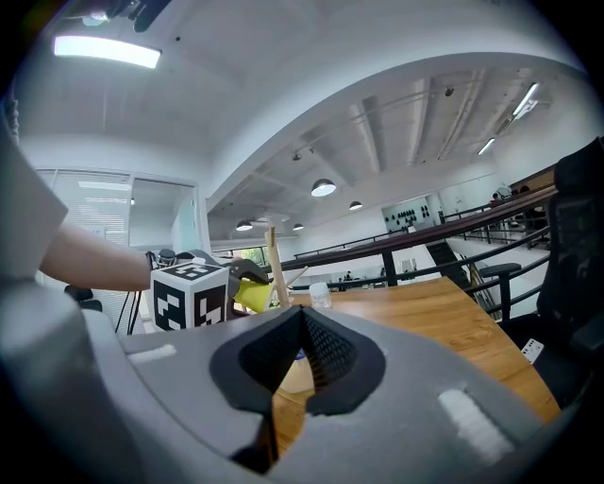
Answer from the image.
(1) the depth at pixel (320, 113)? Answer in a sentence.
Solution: The image puts pixel (320, 113) at a depth of 3.3 ft.
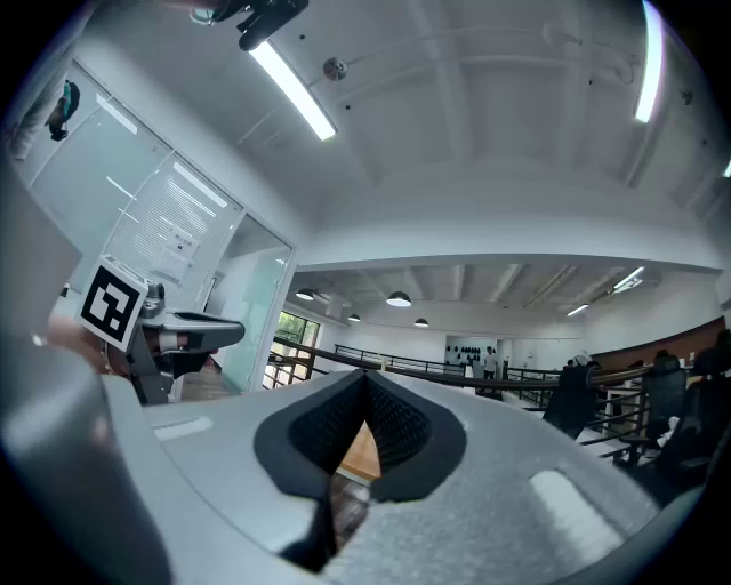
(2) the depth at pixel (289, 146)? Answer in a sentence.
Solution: The image puts pixel (289, 146) at a depth of 6.9 ft.
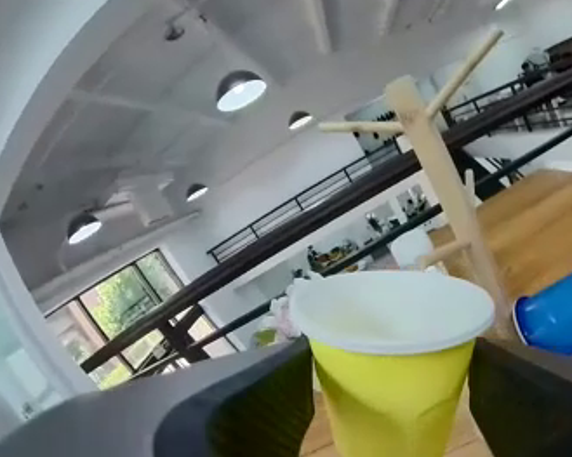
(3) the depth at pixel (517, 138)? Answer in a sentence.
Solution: The image puts pixel (517, 138) at a depth of 9.5 ft.
